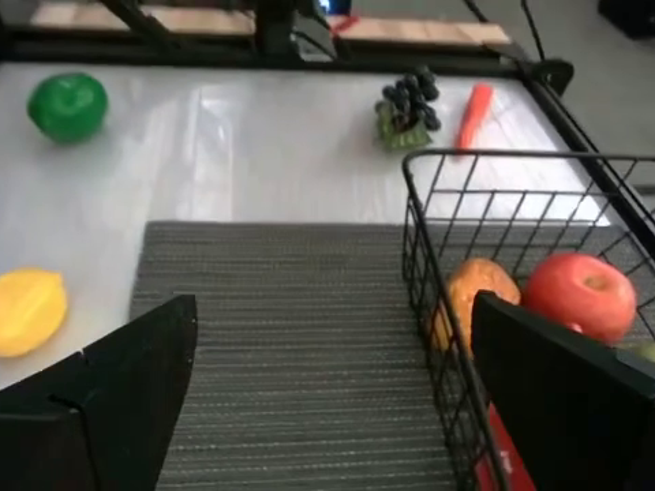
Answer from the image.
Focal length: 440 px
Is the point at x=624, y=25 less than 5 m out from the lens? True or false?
True

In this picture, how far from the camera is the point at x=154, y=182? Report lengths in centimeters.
44.2 cm

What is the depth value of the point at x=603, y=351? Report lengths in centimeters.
7.6 cm

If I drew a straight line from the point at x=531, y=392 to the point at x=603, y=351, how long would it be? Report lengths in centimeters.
1.5 cm

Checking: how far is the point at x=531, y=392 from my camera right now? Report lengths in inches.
3.3 in

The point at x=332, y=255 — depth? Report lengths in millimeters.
410 mm

